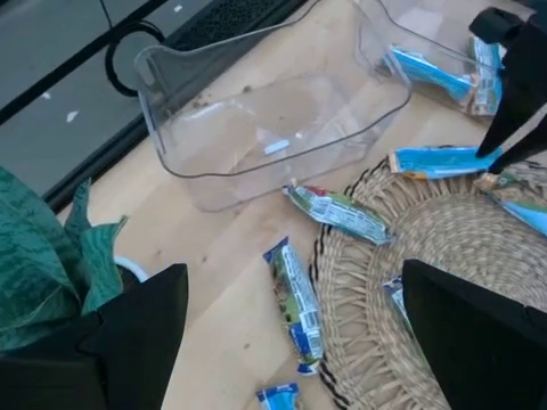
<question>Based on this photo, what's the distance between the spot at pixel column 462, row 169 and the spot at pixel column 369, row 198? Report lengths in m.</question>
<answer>0.106 m</answer>
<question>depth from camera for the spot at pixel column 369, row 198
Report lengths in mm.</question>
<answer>420 mm</answer>
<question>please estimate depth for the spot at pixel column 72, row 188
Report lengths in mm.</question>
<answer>413 mm</answer>
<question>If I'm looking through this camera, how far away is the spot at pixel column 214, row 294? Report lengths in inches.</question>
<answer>15.0 in</answer>
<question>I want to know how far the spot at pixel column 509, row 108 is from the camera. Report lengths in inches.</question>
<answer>12.3 in</answer>
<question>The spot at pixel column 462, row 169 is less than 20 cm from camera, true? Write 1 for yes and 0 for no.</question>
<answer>0</answer>
